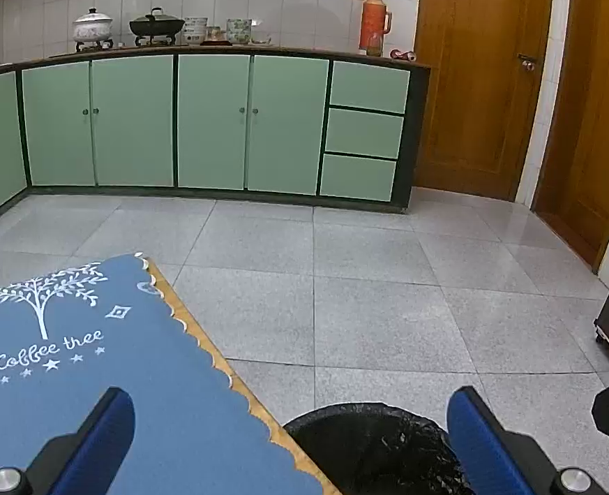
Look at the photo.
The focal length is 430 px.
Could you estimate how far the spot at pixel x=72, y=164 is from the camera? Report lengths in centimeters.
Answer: roughly 207.6 centimeters
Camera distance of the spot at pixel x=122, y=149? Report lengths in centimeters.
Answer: roughly 205.0 centimeters
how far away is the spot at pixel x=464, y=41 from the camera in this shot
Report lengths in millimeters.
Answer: roughly 2287 millimeters
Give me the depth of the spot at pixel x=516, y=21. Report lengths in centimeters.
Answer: roughly 220.0 centimeters
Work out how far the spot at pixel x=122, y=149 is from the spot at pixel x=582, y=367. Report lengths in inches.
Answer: roughly 89.6 inches
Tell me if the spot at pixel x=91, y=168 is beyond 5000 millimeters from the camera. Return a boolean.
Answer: false
